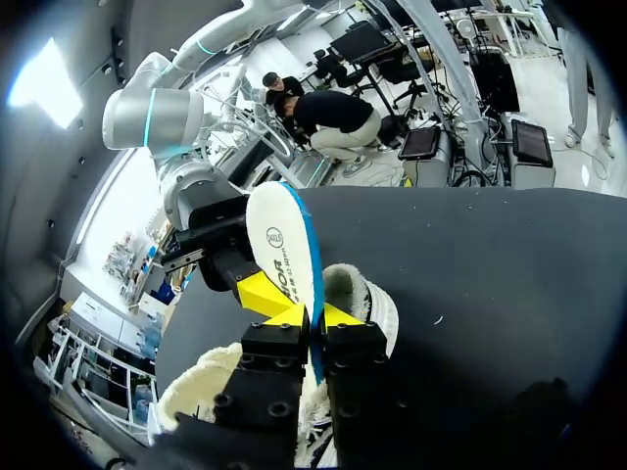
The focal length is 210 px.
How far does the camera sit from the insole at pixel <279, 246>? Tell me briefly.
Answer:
In camera coordinates, the insole at pixel <279, 246> has a depth of 114 millimeters.
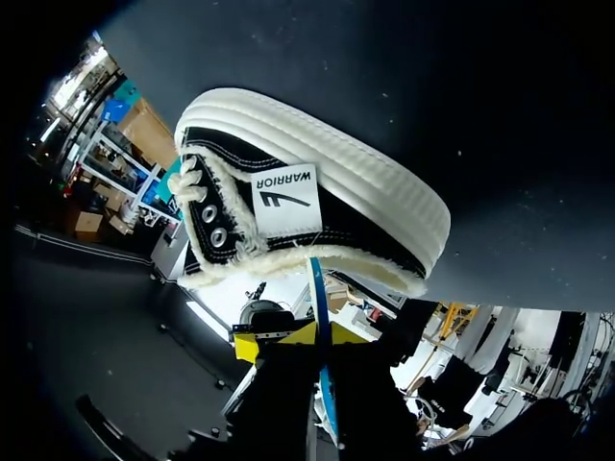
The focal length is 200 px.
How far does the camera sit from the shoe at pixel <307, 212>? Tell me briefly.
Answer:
In camera coordinates, the shoe at pixel <307, 212> has a depth of 98 millimeters.
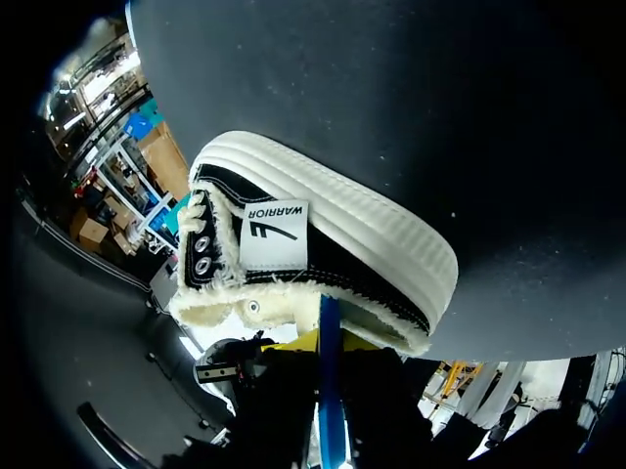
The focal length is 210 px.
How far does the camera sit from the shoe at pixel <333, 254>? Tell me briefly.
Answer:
In camera coordinates, the shoe at pixel <333, 254> has a depth of 95 millimeters.
